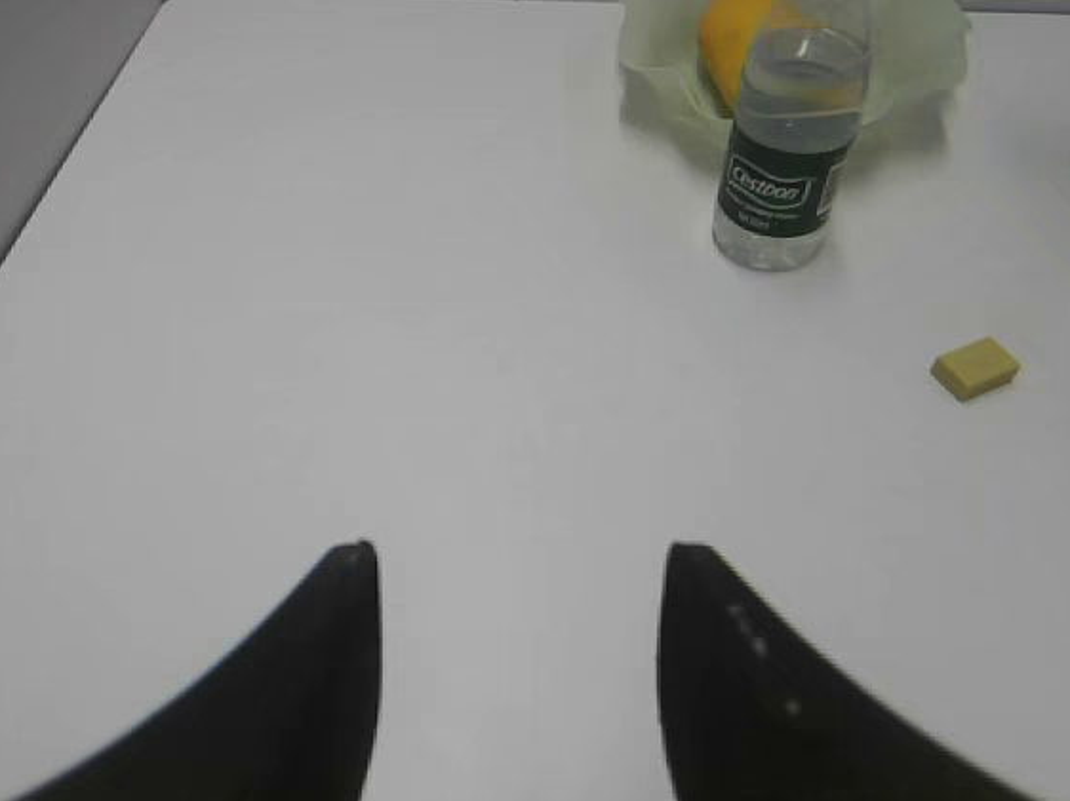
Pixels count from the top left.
The real-world width of the yellow eraser at [973, 370] is close to 2.3 cm.
The yellow eraser at [973, 370] sits 43.4 cm from the camera.
